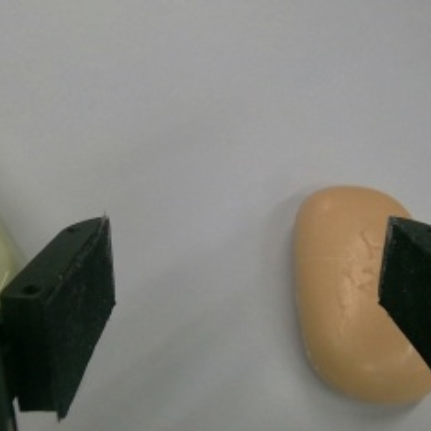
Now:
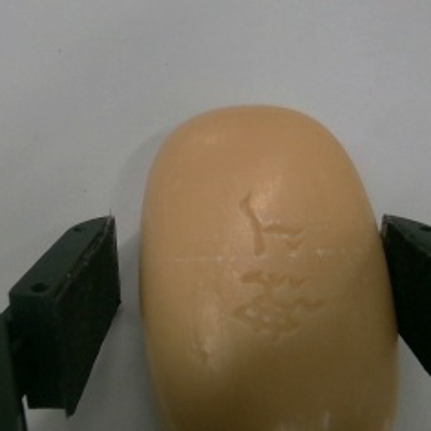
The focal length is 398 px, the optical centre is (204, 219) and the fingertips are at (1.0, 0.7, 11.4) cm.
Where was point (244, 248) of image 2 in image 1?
[362, 255]
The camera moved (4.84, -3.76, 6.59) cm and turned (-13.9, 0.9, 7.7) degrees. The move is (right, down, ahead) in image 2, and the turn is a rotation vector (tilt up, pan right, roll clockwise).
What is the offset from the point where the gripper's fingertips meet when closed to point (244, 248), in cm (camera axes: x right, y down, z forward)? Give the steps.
Match in image 1: (362, 255)
Lens distortion: small
Without the rotation = (362, 255) rotated by (13.9, -0.9, -7.7) degrees = (354, 137)
Shift in y = 137 - 248 = -111 px
Pixels from centre = 137 - 219 = -82 px
Depth = (focal length × move down - pixels from centre × move ahead) / shift = (398 × (-3.76) - (-82) × 6.59) / (-111) = (-1496.48 - (-540.38)) / (-111) = -956.1 / (-111) = 8.6 cm
Right of the camera = (x - centre x) × depth / focal length = (244 - 204) × 8.6 / 398 = 0.9 cm
Down from the camera = (y - centre y) × depth / focal length = (248 - 219) × 8.6 / 398 = 0.6 cm
From the fingertips = (right, down, depth) - fingertips = (0.9, 0.6, 8.6) - (1.0, 0.7, 11.4) = (-0.1, -0.1, -2.8) cm
Between the fingers? maybe
